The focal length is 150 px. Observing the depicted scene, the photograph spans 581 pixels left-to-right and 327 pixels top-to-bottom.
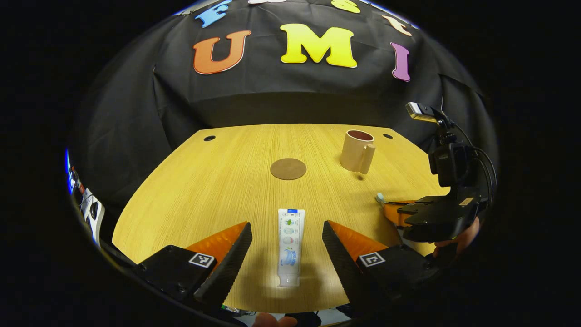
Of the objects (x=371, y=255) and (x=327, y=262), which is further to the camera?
(x=327, y=262)

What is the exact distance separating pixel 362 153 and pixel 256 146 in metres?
0.309

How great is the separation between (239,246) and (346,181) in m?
0.264

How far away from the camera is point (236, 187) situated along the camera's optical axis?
28.4 centimetres

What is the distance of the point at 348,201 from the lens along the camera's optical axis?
253 millimetres

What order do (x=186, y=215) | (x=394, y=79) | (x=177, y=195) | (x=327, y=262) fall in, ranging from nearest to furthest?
(x=327, y=262) → (x=186, y=215) → (x=177, y=195) → (x=394, y=79)

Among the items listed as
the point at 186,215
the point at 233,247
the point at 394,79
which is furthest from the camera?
the point at 394,79

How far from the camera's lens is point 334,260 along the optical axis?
3.76 inches

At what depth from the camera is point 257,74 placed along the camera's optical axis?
49.6cm

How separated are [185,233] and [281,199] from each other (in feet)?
0.657

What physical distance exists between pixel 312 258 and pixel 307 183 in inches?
6.85

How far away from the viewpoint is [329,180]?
0.306 m

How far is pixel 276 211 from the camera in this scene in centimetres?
23.7

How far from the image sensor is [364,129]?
0.582m

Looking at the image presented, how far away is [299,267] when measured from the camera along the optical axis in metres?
0.142

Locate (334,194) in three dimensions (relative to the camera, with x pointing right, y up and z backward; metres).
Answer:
(0.087, -0.066, -0.270)

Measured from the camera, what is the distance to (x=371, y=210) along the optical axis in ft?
0.751

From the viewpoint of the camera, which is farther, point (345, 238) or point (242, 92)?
point (242, 92)

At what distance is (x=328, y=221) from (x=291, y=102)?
567 millimetres

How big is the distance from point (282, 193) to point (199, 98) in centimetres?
63.3

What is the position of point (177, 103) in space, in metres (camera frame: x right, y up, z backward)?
(-0.567, 0.354, -0.489)

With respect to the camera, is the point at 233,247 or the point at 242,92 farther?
the point at 242,92

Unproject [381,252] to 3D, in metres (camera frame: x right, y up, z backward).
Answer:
(0.062, -0.067, -0.065)
